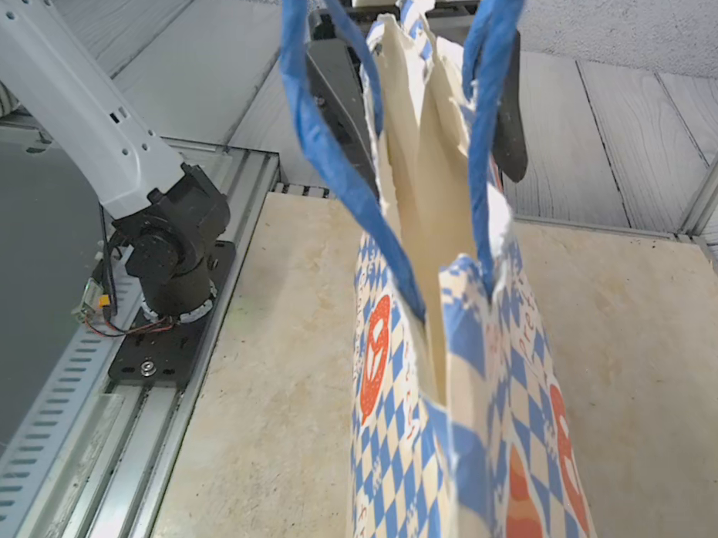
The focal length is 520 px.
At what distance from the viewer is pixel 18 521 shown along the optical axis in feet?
1.56

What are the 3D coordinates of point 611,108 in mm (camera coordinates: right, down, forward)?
(374, -222, 699)

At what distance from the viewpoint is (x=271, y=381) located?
56.2cm

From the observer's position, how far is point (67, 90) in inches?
17.78

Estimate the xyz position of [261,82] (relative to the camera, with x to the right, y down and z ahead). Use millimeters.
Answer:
(-125, -241, 767)

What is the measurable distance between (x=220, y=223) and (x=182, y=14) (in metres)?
0.32

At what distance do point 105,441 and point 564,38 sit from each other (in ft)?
2.22

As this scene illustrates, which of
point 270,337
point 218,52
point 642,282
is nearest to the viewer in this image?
point 270,337

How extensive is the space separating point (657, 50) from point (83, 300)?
0.75 metres

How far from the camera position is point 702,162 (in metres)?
0.72

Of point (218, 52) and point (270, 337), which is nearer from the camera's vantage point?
point (270, 337)

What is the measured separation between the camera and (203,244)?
0.55 metres

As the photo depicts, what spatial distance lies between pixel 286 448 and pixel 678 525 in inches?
14.87

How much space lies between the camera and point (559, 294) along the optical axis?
65.6 cm

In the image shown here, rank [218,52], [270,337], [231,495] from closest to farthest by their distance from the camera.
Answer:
[231,495] < [270,337] < [218,52]

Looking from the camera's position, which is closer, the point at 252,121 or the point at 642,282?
the point at 642,282

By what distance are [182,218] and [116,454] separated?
0.20 meters

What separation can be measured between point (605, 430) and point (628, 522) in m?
0.09

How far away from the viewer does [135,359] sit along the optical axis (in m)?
0.57

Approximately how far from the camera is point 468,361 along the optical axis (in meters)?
0.08

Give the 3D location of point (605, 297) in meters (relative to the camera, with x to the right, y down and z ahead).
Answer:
(0.339, 0.038, 0.655)

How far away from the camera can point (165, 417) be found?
536 millimetres

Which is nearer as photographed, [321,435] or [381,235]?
[381,235]
